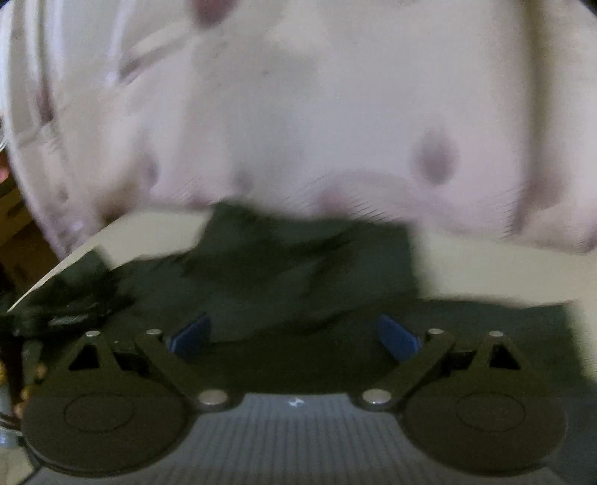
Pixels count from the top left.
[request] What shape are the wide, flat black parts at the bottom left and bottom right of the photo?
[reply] They are rounded, with a roughly circular outline.
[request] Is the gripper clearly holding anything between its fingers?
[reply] No, the gripper's fingers are apart and nothing is clearly held between them.
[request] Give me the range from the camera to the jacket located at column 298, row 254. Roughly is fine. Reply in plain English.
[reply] Its depth is about 274 millimetres.
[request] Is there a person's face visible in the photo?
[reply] No, there isn't.
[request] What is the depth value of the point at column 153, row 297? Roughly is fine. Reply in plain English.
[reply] 237 millimetres or so.
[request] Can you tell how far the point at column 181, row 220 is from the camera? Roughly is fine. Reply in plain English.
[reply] It's roughly 485 millimetres from the lens.
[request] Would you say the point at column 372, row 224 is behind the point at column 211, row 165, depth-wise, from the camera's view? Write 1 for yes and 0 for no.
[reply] 0
